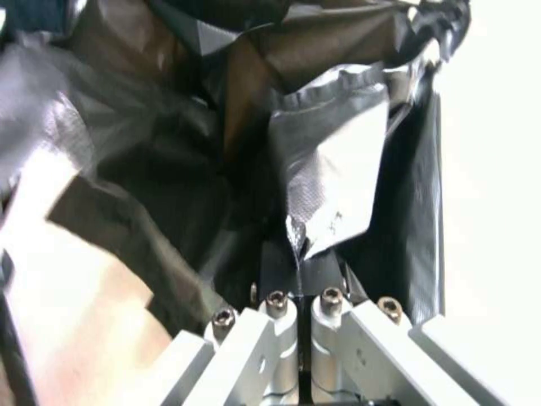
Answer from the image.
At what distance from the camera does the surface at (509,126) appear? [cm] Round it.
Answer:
25
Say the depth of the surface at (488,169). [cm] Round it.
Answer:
25
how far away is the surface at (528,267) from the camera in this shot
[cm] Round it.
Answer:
24
